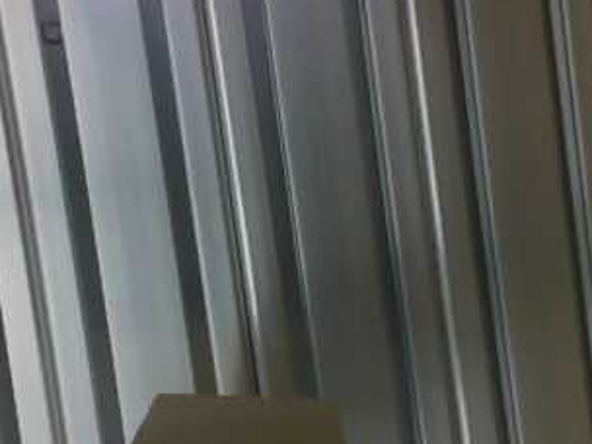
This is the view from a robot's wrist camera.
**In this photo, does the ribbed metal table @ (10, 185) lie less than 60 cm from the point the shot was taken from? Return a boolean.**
True

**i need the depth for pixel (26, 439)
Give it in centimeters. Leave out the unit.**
33.9

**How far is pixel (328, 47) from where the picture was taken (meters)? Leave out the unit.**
0.350

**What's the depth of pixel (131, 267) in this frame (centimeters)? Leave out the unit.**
34.2

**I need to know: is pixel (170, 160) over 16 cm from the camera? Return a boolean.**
True

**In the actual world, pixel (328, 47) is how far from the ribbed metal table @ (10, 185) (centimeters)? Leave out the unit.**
13.5

